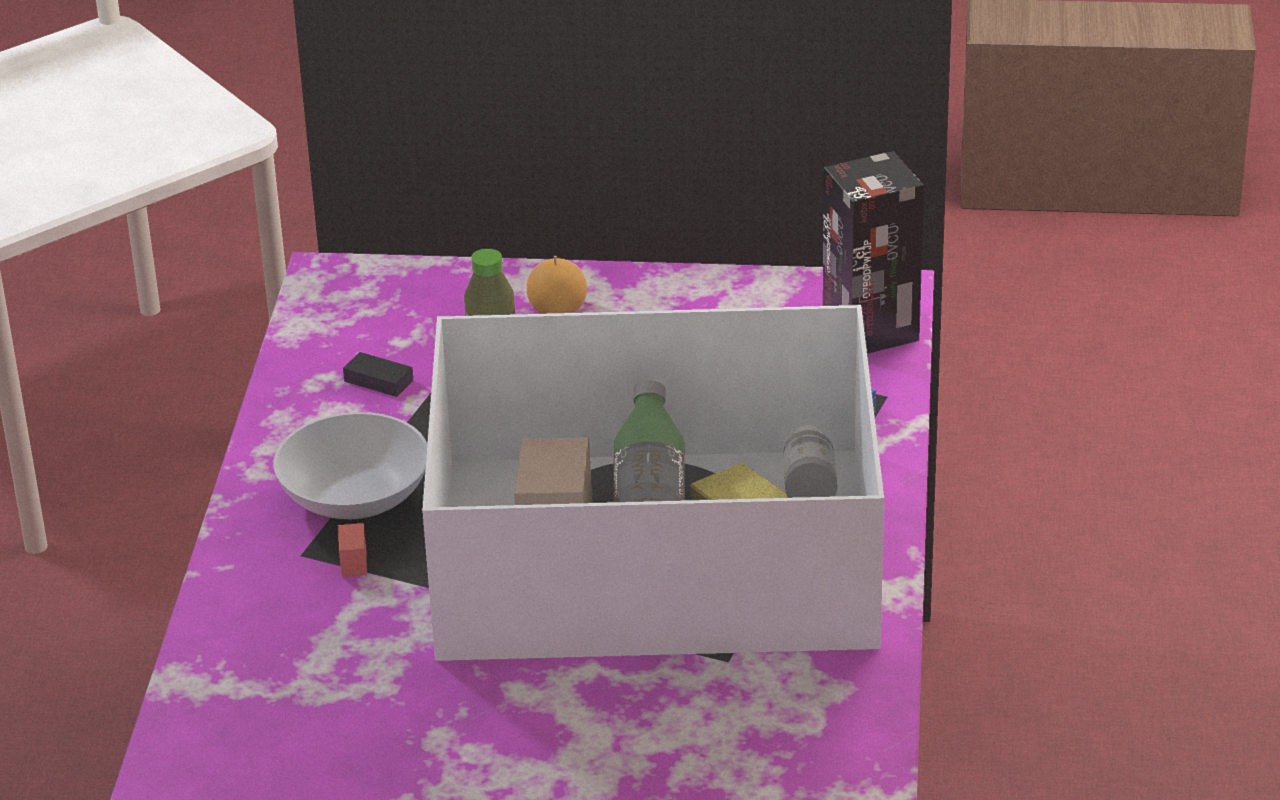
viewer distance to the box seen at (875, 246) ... 315cm
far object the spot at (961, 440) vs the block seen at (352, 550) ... the spot at (961, 440)
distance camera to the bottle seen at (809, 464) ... 289cm
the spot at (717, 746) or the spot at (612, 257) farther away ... the spot at (612, 257)
